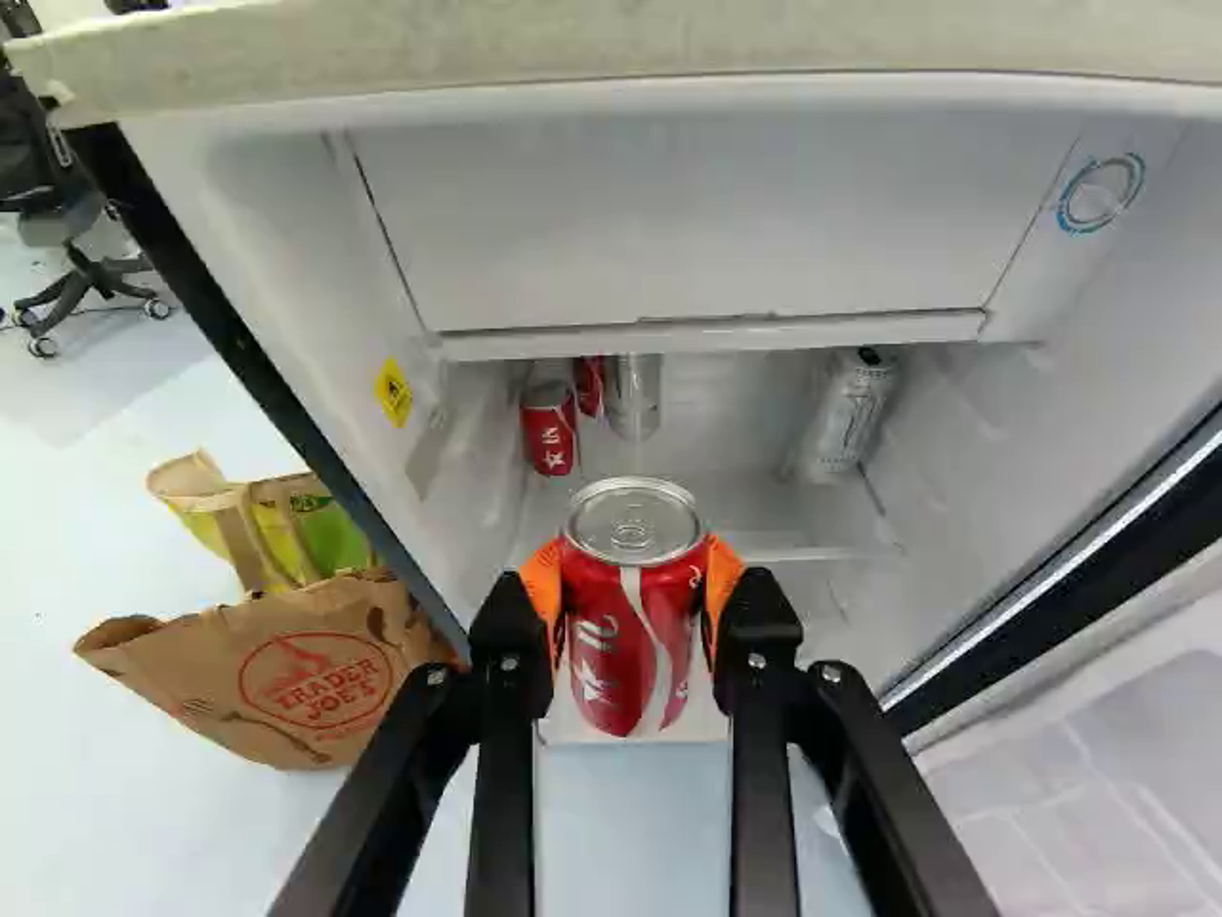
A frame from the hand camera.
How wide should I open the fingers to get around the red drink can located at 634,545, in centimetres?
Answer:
4.6
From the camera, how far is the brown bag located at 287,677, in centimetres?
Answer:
57.7
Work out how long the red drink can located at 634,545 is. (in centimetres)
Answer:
10.5
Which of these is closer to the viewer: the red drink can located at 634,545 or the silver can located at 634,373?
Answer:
red drink can
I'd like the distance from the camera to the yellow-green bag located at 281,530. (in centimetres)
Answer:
75.0
